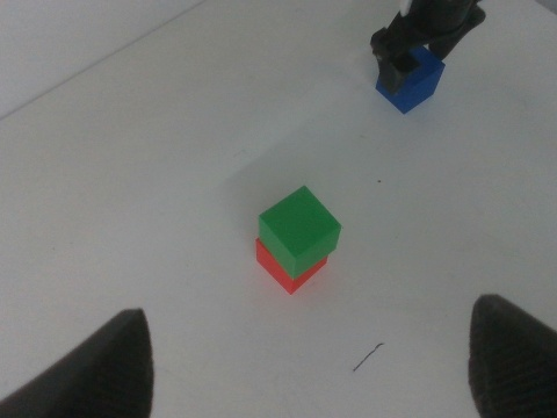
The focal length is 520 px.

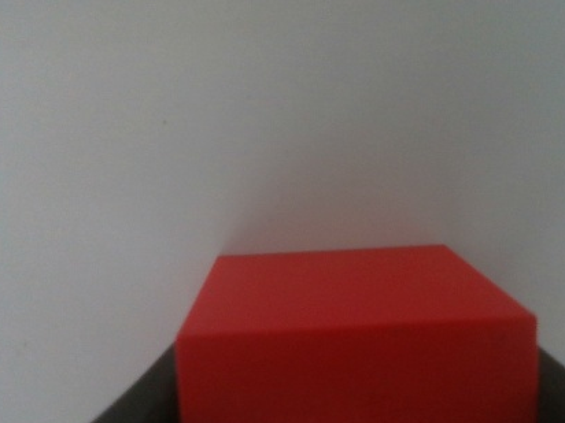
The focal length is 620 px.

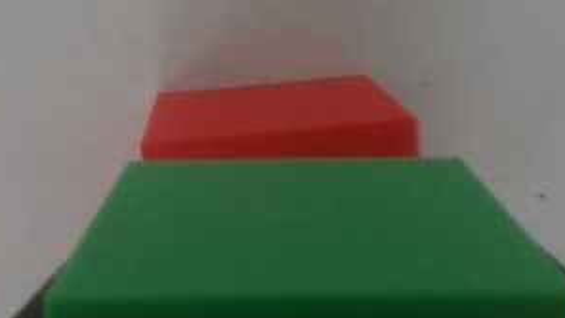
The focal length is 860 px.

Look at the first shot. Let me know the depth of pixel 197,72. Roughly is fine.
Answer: 66 cm
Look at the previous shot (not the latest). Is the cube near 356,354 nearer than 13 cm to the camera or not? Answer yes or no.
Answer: Yes
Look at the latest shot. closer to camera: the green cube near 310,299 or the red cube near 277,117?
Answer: The green cube
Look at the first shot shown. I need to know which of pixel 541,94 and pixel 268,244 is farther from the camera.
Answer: Pixel 541,94
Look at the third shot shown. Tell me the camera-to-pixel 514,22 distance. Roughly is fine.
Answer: 19 cm
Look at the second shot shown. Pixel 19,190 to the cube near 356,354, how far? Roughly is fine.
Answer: 8 cm
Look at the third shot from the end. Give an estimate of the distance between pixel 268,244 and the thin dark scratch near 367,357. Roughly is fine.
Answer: 14 cm
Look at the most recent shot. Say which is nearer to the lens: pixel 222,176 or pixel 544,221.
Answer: Pixel 222,176
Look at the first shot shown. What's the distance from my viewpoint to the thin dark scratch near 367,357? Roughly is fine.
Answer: 49 cm
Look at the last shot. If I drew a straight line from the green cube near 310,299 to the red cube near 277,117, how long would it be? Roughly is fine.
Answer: 8 cm
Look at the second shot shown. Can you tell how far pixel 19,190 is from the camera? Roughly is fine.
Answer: 14 cm
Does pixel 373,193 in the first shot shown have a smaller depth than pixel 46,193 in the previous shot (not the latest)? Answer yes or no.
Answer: No
